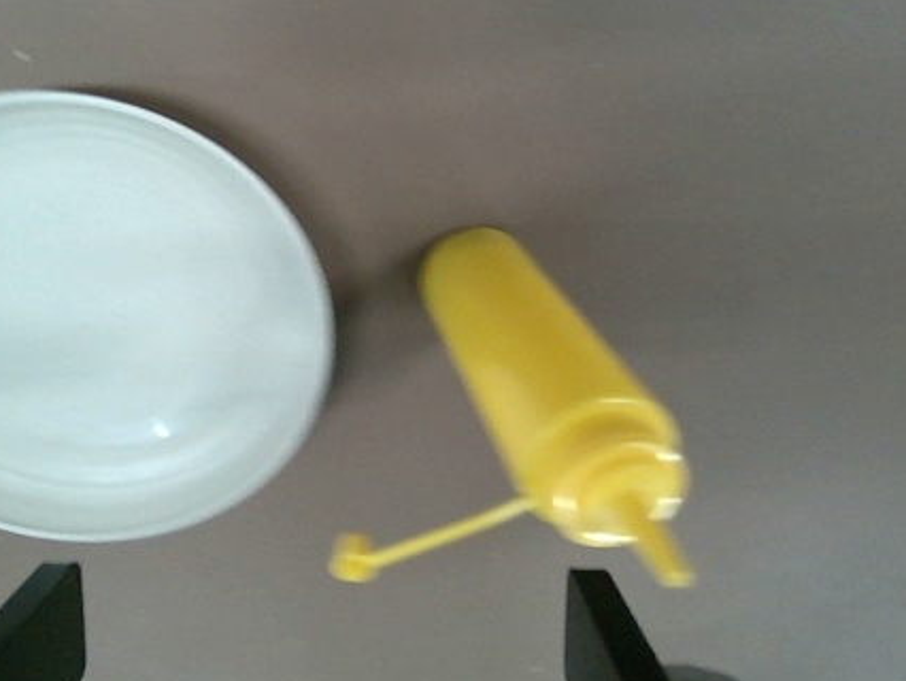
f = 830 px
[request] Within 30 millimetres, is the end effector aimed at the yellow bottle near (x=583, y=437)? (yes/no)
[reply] no
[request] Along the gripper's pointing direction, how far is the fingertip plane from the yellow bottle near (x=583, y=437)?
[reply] approx. 2.6 inches
